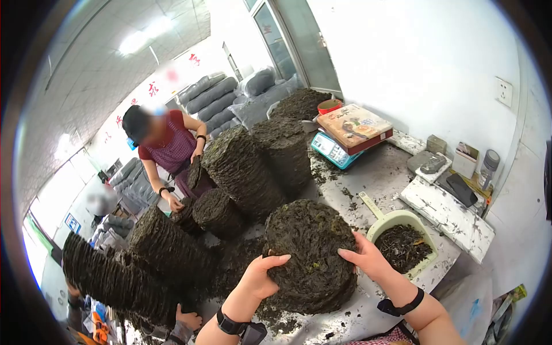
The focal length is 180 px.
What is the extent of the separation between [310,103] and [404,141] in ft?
2.46

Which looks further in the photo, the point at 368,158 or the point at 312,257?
the point at 368,158

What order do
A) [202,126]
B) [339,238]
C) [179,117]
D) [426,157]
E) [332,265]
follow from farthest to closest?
[202,126]
[179,117]
[426,157]
[339,238]
[332,265]

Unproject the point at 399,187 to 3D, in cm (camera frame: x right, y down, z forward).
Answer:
(49.0, 2.8, 68.2)

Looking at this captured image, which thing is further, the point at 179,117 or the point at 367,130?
the point at 179,117

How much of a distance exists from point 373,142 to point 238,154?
2.012 feet

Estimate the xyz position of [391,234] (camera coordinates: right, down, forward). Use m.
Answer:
(0.343, 0.179, 0.501)

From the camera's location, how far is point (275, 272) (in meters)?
0.29

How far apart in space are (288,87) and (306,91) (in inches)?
18.61

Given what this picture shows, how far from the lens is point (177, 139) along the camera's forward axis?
0.92 m

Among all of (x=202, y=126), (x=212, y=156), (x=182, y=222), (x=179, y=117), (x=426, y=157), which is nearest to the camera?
(x=212, y=156)

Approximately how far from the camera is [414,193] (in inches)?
23.04

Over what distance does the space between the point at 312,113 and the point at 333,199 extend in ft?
2.42

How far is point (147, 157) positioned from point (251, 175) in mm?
823

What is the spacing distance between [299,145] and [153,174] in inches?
38.04

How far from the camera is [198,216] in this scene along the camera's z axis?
705 mm

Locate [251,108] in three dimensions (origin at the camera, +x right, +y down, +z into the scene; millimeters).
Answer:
(-383, -739, 1684)

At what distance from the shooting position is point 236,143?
1.745ft

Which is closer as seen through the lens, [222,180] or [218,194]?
[222,180]

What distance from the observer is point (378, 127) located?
748 millimetres

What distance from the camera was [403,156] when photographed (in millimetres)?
795

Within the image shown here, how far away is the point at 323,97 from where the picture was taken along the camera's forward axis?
1.31 m

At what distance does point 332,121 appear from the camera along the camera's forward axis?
0.94 m
